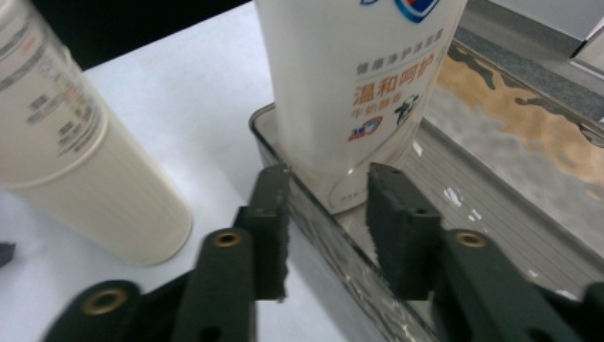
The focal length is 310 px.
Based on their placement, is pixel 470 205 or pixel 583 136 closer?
pixel 583 136

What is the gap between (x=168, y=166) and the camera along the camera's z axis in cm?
25.8

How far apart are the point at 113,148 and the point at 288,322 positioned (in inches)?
5.47

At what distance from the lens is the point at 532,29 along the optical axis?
133.2cm

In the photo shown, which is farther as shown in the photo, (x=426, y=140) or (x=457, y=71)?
(x=426, y=140)

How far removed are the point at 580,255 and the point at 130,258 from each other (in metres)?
0.295

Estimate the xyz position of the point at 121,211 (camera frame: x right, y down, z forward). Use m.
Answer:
(-0.092, 0.021, 0.158)

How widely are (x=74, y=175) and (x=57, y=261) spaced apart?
13.8cm

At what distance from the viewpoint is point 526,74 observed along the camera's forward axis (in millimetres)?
1200

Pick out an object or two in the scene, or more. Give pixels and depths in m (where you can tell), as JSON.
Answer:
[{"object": "white bottle", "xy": [356, 86], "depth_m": 0.125}, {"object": "cream bottle", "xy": [79, 164], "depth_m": 0.123}, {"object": "clear tray", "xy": [499, 193]}]

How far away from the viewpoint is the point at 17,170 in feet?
0.362

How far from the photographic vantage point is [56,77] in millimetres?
106

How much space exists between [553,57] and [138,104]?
5.089 feet

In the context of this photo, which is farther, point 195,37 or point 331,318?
point 195,37

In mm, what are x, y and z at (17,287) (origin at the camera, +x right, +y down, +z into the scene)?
(-192, 79, 209)

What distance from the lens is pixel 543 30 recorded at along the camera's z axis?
131.7 centimetres

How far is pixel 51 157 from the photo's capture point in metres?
0.113

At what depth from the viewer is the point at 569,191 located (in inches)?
7.85
